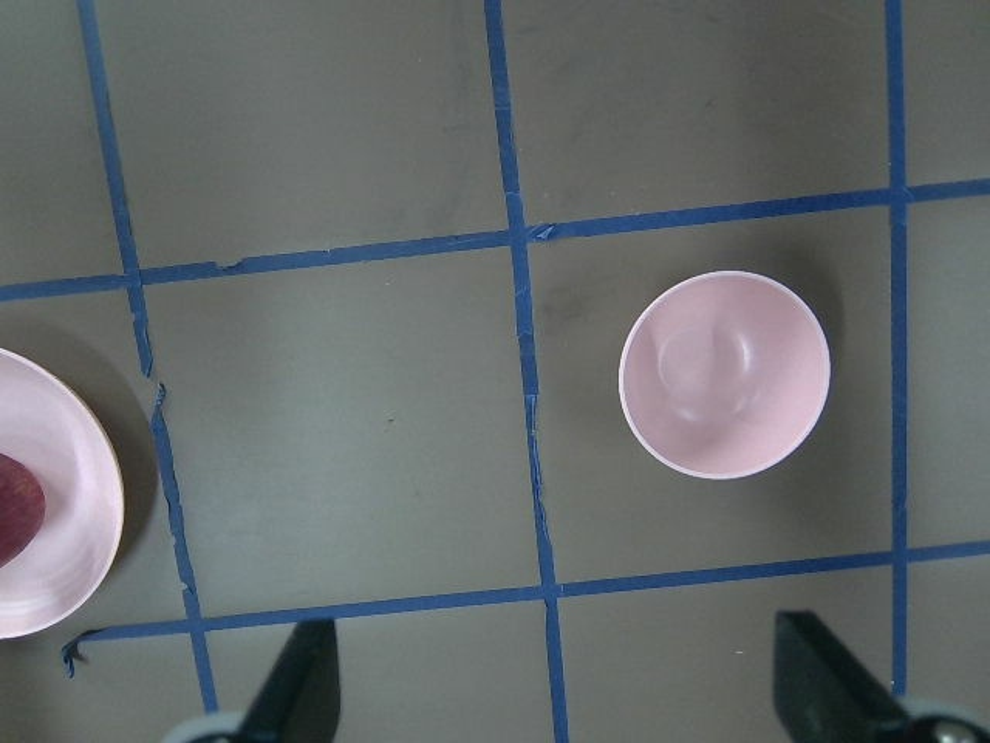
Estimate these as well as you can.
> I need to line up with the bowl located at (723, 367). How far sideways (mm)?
127mm to the right
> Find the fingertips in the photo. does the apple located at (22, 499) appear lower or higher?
Higher
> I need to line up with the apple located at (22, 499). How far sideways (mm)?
305mm to the left
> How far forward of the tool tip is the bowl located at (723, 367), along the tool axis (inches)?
About 11.7in
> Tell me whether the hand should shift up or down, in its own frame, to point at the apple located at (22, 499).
Down
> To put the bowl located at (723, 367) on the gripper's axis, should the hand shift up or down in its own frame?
Up
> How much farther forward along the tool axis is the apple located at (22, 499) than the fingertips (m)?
About 0.270m
